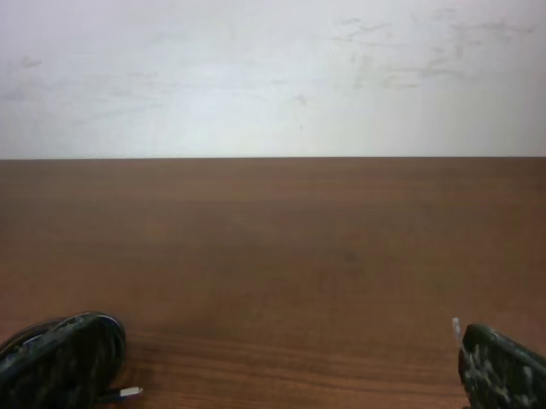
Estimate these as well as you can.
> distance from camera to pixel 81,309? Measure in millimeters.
354 millimeters or so.
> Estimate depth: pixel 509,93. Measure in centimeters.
About 53.2 centimeters from the camera.
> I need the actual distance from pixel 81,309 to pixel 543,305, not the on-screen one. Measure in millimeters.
Somewhere around 418 millimeters.
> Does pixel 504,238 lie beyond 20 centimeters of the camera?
yes
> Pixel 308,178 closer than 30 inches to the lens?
yes
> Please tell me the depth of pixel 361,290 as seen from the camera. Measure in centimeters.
Approximately 34.5 centimeters.
